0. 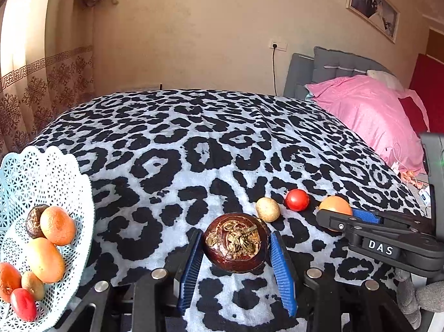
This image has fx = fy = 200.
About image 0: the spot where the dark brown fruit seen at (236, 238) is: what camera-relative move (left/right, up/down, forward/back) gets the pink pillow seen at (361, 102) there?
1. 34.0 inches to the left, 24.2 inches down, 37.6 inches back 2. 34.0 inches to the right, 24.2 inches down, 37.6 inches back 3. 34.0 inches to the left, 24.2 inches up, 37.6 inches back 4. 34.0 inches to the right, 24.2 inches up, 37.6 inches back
1
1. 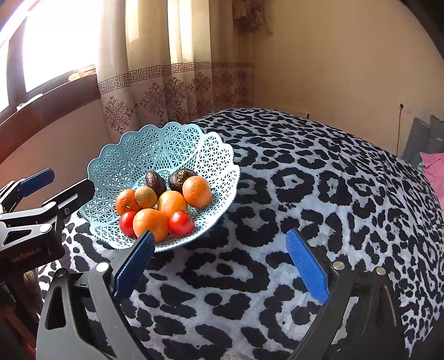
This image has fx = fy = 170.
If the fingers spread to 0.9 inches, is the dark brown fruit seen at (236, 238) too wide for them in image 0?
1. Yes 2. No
1
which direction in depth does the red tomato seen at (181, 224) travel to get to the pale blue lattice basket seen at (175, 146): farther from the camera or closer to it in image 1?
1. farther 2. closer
1
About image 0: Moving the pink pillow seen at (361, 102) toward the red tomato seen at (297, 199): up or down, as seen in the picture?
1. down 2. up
1
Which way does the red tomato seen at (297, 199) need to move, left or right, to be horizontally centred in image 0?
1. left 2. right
1
